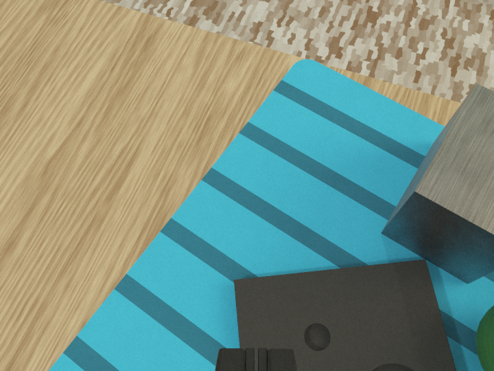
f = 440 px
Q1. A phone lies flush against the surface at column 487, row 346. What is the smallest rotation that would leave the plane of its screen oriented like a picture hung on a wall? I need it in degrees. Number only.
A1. 11

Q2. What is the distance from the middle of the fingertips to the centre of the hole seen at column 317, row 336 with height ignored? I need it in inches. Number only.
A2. 1.9

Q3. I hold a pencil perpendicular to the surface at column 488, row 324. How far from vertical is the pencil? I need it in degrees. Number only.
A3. 80

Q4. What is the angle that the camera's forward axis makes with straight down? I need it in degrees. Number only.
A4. 24

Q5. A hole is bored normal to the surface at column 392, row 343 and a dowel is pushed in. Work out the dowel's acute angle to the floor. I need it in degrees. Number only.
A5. 90

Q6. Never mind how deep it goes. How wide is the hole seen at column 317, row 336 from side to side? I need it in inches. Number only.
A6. 0.7

